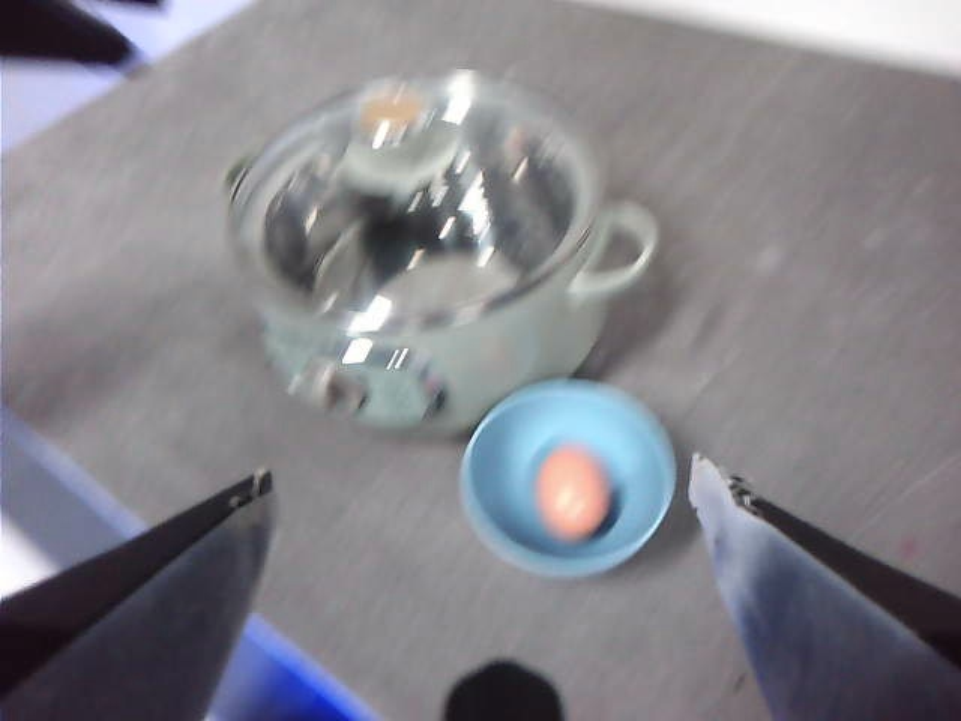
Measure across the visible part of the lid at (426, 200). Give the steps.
Physical size ≈ 22.8 cm
Edges: (232, 222), (596, 182)
Size in pixels = √((596 − 232)² + (222 − 182)²) = 366 px
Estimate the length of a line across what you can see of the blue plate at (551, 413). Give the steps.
Physical size ≈ 11.9 cm
Edges: (522, 567), (612, 388)
Size in pixels = √((612 − 522)² + (567 − 388)²) = 200 px
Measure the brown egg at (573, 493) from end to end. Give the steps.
Physical size ≈ 5.7 cm
Edges: (573, 445), (573, 539)
Size in pixels = 539 − 445 = 94 px
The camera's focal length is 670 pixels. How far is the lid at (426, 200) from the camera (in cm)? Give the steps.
Depth = focal length × physical size ÷ size in pixels = 670 × 22.8 ÷ 366 = 41.7 cm
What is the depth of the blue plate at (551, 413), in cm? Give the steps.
Depth = focal length × physical size ÷ size in pixels = 670 × 11.9 ÷ 200 = 39.9 cm
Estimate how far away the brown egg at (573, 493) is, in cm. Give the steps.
Depth = focal length × physical size ÷ size in pixels = 670 × 5.7 ÷ 94 = 40.6 cm
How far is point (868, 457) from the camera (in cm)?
43.1
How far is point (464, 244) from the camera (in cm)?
54.0
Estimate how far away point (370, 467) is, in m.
0.465
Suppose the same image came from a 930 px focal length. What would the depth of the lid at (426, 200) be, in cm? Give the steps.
Depth = focal length × physical size ÷ size in pixels = 930 × 22.8 ÷ 366 = 57.9 cm
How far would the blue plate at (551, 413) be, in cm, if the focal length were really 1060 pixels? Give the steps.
Depth = focal length × physical size ÷ size in pixels = 1060 × 11.9 ÷ 200 = 63.1 cm
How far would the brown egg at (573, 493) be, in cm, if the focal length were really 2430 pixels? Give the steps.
Depth = focal length × physical size ÷ size in pixels = 2430 × 5.7 ÷ 94 = 147.4 cm
